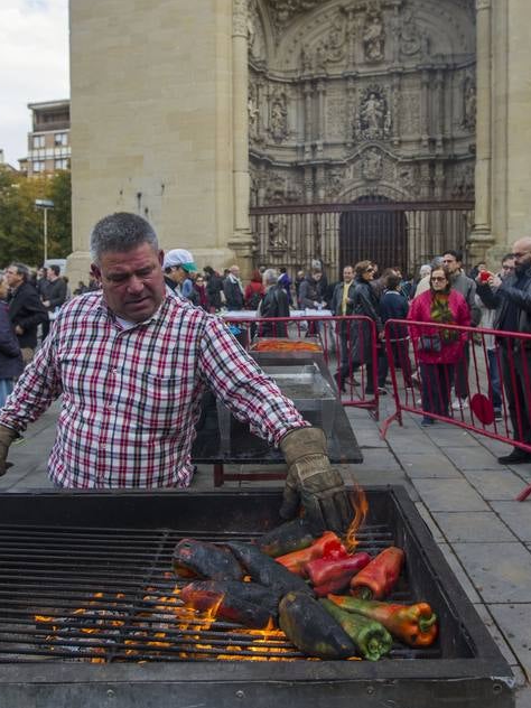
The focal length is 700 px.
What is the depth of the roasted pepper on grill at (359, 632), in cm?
159.3
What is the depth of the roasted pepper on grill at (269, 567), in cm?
190.3
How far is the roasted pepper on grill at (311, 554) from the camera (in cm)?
202.0
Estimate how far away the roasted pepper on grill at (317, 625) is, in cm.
158.4
